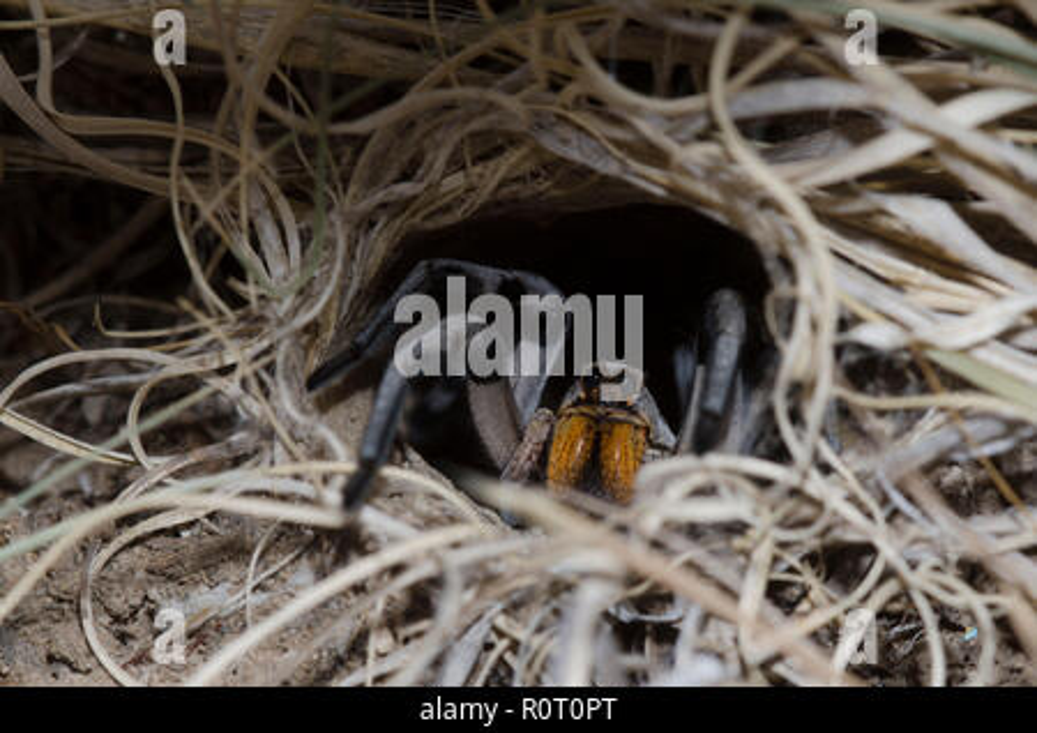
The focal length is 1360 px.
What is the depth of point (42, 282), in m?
0.111
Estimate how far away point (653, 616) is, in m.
0.084
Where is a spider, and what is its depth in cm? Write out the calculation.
Pixel: (533, 406)
Opposite edges: (307, 383), (759, 406)
Apparent span = √((759 − 307)² + (406 − 383)²) = 453 px
Actual span ≈ 3.2 cm
Depth = focal length × actual span ÷ apparent span = 1360 × 3.2 ÷ 453 = 9.6 cm
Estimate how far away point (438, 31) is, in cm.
8.8
